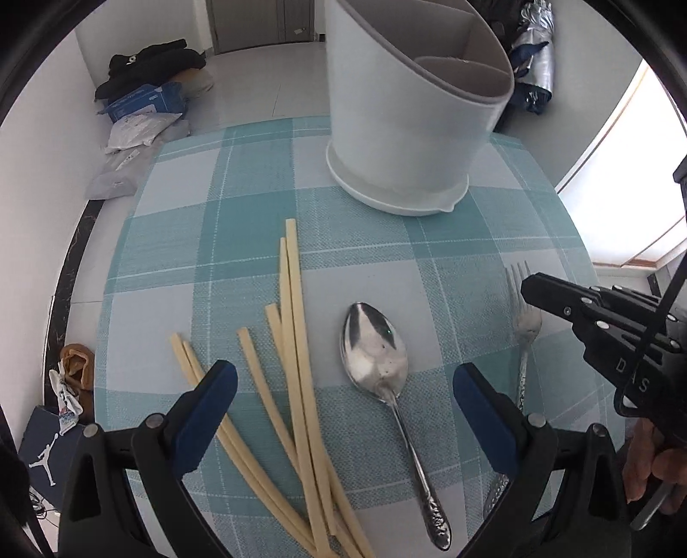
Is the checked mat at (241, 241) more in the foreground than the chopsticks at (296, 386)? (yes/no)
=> no
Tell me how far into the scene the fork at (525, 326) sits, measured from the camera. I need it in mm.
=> 145 mm
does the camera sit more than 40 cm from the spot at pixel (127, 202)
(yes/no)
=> yes
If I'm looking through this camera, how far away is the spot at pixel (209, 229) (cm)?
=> 16.7 cm
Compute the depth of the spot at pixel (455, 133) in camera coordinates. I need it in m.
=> 0.108 m
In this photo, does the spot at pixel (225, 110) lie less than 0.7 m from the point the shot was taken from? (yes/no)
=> no
